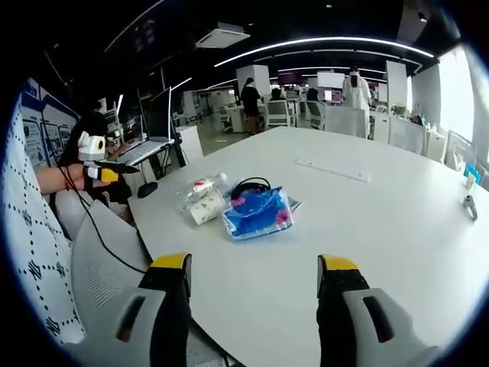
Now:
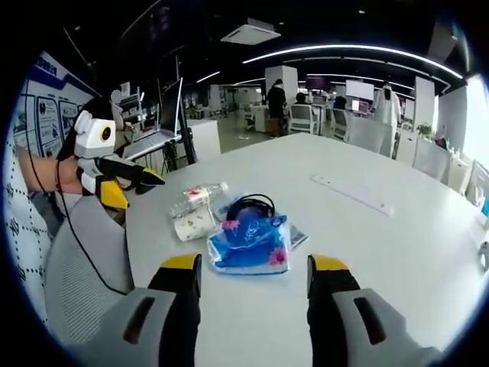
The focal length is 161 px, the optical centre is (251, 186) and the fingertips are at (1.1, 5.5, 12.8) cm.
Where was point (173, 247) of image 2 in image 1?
[188, 231]
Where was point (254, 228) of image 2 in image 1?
[259, 198]
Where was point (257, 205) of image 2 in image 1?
[254, 186]
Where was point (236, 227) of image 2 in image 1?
[243, 202]
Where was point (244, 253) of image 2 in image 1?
[255, 219]
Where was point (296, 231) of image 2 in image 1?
[291, 200]
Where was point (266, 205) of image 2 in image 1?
[262, 185]
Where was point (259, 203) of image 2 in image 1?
[256, 185]
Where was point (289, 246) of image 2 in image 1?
[289, 207]
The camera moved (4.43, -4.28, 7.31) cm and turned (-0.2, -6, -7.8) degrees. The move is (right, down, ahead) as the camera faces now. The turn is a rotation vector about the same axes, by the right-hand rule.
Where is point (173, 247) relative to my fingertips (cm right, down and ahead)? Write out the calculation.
Match in image 1: (188, 231)
Lens distortion: too large to triangulate
Estimated depth ≈ 30.6 cm
Right of the camera ≈ -17.1 cm
Down from the camera ≈ 13.3 cm
Offset = (right, down, depth) − fingertips = (-17.1, 13.3, 30.6) − (1.1, 5.5, 12.8) = (-18.2, 7.8, 17.8) cm
Would the fingertips close on that exact spot? no
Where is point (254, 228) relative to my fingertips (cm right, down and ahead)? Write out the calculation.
Match in image 1: (259, 198)
Lens distortion: small
Without the rotation = (259, 198) rotated by (0.2, 6, 7.8) degrees = (274, 200)
Shift in y = 200 − 228 = -28 px
Pixels from centre = 200 − 186 = 14 px
Depth = (focal length × move down − pixels from centre × move ahead) ÷ shift = (161 × (-4.28) − 14 × 7.31) ÷ (-28) = (-689.08 − 102.34) ÷ (-28) = -791.42 ÷ (-28) = 28.3 cm
Right of the camera ≈ 0.4 cm
Down from the camera ≈ 7.6 cm
Offset = (right, down, depth) − fingertips = (0.4, 7.6, 28.3) − (1.1, 5.5, 12.8) = (-0.7, 2.1, 15.5) cm
Would the fingertips close on that exact spot? no
